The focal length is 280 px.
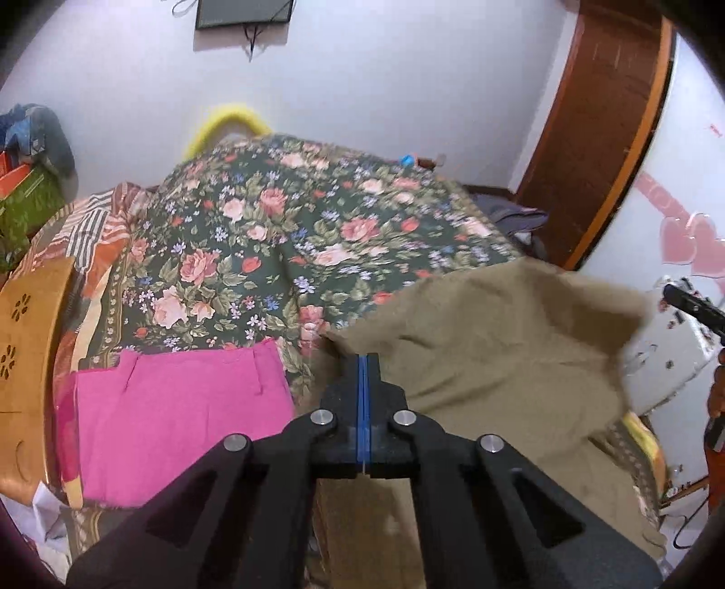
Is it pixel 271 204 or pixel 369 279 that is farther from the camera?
pixel 271 204

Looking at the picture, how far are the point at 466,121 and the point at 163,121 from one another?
1.716 meters

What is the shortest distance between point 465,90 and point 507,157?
2.561 ft

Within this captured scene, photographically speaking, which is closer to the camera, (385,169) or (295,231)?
(295,231)

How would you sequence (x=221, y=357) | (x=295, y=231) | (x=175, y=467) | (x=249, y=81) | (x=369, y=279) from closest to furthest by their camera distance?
(x=175, y=467) < (x=221, y=357) < (x=369, y=279) < (x=295, y=231) < (x=249, y=81)

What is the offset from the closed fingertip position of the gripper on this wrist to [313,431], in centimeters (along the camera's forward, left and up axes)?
(-5.6, 1.5, -0.7)

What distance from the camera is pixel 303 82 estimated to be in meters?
0.994

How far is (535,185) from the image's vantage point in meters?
1.808

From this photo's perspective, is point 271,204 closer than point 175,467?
No

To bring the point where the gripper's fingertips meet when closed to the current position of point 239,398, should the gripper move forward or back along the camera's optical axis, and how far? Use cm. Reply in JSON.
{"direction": "forward", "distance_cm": 9.3}

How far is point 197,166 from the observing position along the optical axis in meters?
0.462

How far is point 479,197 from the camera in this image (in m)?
1.462

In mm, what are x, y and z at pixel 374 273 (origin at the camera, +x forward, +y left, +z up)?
(313, -12, 20)

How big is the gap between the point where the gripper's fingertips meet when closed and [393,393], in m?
0.036

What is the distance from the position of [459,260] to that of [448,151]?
1.587m

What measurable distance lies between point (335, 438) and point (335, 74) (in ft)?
4.695

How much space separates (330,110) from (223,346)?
1303mm

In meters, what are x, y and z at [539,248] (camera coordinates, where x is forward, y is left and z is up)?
(1.414, -1.052, 0.257)

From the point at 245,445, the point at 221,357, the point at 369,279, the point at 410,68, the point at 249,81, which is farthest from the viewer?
the point at 410,68

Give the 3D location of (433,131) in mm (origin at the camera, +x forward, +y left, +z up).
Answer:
(1455, -425, 980)

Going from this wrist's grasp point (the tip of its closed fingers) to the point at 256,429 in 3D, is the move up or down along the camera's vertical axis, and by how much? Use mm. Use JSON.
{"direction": "down", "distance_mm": 85}

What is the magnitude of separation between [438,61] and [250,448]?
1.716m

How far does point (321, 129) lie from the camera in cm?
122.5

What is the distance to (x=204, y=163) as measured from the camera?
0.461m

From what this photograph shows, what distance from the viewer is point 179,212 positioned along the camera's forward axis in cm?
38.5

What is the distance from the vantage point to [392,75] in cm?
110.3

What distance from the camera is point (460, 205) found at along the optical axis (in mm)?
500
